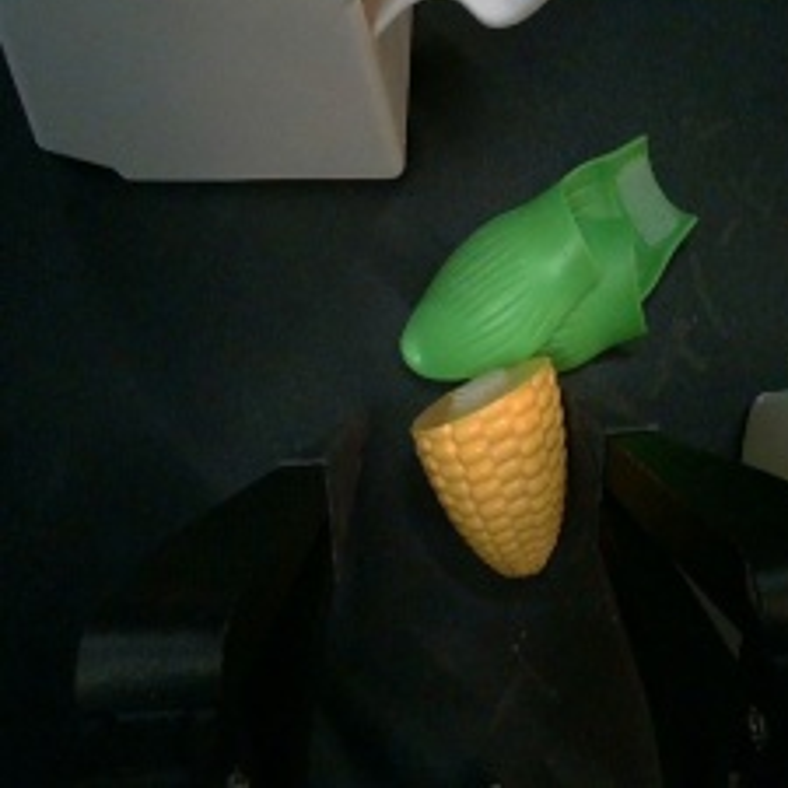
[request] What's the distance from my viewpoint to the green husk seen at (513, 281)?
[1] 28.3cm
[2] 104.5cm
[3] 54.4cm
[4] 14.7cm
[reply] 4
